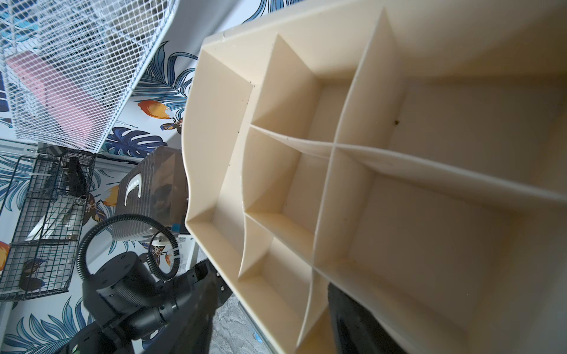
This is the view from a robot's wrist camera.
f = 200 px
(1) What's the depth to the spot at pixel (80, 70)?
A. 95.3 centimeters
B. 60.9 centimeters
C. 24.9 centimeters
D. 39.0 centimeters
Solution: C.
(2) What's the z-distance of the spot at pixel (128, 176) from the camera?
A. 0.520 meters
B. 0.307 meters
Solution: A.
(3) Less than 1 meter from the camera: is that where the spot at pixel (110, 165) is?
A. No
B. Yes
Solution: B.
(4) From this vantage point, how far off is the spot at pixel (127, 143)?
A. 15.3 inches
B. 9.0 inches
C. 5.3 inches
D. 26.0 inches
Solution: D.
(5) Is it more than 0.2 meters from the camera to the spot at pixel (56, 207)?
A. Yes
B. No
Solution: A.
